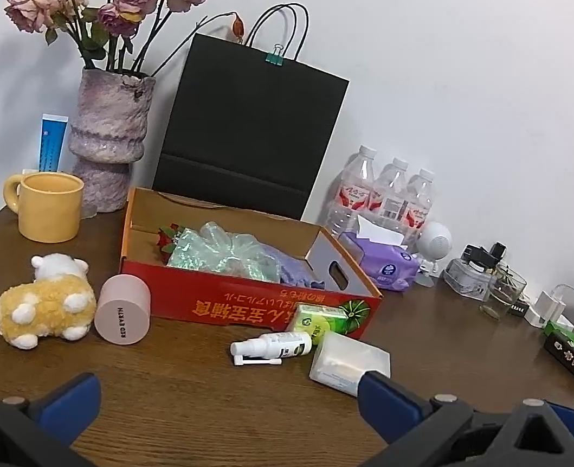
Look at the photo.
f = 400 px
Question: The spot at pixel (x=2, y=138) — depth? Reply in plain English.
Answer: Roughly 63.9 cm.

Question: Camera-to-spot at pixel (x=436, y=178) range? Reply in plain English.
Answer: Depth: 84.0 cm.

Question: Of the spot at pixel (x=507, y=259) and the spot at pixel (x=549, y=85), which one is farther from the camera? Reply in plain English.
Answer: The spot at pixel (x=507, y=259) is the farther one.

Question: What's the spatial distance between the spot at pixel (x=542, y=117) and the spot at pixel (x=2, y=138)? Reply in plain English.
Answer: That's roughly 119.8 cm.

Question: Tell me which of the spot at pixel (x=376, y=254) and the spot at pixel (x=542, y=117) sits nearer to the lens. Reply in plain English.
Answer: It's the spot at pixel (x=376, y=254).

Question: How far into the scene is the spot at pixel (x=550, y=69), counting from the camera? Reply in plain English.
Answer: It's roughly 77.5 cm from the lens.

